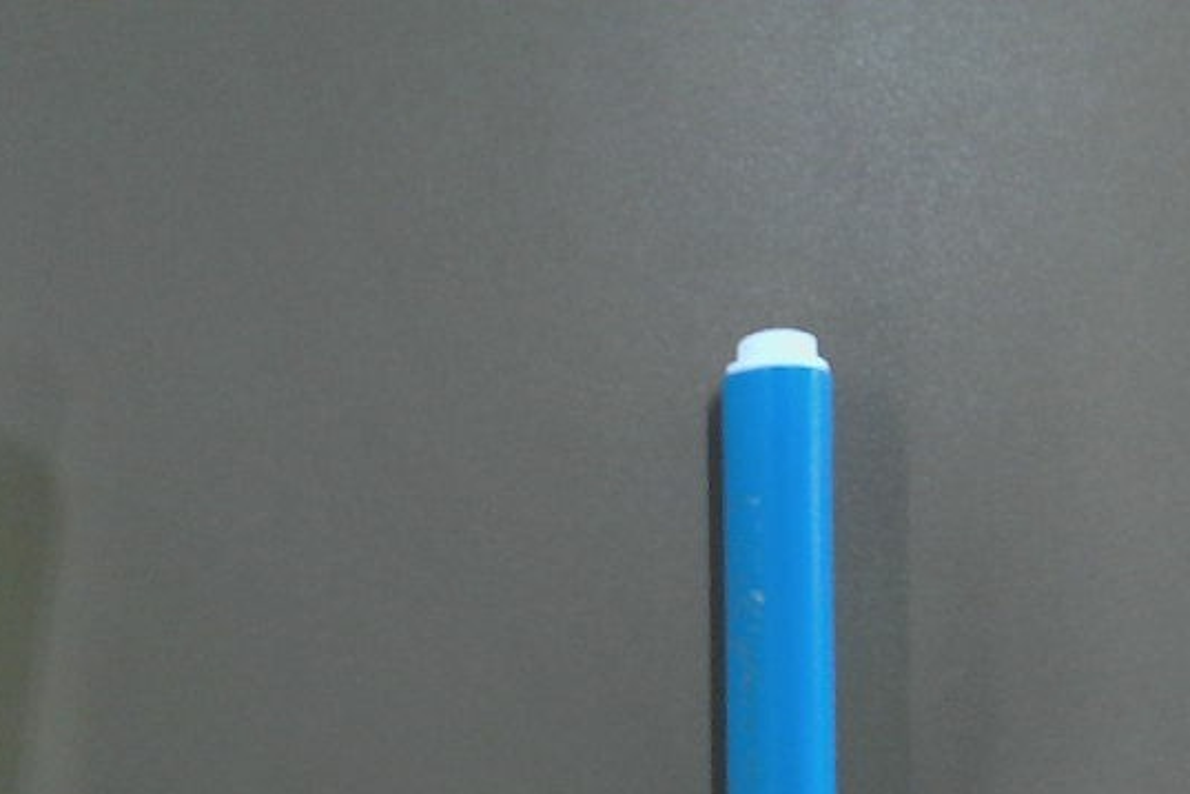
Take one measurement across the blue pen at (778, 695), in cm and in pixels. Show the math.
Actual size ≈ 1.4 cm
Endpoints: (727, 696), (834, 695)
Size in the image = sqrt((834 - 727)^2 + (696 - 695)^2) = 107 px
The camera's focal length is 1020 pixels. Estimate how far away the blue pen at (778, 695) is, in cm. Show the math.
Depth = focal length * actual size / size in the image = 1020 * 1.4 / 107 = 13.3 cm
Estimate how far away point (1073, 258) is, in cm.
15.4
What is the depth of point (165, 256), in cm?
14.6
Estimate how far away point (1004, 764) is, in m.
0.151
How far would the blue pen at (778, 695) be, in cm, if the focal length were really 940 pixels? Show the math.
Depth = focal length * actual size / size in the image = 940 * 1.4 / 107 = 12.3 cm
